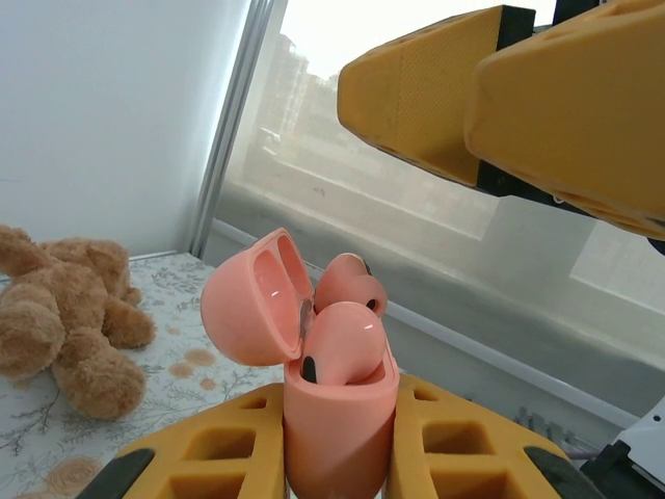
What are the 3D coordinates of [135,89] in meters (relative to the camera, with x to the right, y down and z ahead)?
(-0.322, -0.267, 0.680)

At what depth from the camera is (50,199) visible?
0.63 metres

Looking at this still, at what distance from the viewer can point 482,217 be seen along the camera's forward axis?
2.430 feet

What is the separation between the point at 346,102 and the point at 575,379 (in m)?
0.78

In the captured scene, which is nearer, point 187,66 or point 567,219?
point 567,219

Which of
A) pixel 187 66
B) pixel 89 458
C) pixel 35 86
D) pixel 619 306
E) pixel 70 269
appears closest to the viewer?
pixel 89 458

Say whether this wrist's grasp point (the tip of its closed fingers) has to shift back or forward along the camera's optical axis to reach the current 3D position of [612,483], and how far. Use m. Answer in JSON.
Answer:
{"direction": "forward", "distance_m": 0.250}

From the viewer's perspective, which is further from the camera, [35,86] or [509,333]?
[509,333]

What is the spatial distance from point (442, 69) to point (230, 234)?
87.0cm

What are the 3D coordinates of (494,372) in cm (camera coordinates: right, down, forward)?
(30.7, 22.8, 75.4)

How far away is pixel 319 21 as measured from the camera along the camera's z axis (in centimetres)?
79.8

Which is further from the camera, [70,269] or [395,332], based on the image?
[395,332]

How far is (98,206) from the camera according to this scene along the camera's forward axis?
0.71 metres

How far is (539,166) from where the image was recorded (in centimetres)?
6.8

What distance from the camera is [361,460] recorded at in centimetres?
6.9

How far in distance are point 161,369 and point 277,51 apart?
0.66m

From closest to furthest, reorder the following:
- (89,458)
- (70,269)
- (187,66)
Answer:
(89,458)
(70,269)
(187,66)

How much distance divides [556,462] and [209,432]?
0.181ft

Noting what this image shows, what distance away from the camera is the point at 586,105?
0.06 m

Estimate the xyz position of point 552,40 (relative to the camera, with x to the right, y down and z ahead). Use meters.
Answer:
(0.035, -0.033, 0.063)

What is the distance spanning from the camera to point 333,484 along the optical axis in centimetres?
7.0

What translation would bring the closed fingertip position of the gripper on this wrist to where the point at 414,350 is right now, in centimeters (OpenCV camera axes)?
(16.8, 16.5, 71.5)

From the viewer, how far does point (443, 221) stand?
769 mm

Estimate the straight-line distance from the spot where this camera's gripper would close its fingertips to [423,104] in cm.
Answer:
8.1

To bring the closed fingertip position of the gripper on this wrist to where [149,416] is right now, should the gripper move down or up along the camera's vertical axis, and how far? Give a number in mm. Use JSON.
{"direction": "down", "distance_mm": 138}

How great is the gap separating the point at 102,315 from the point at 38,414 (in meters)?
0.13

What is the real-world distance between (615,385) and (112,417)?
75.7 centimetres
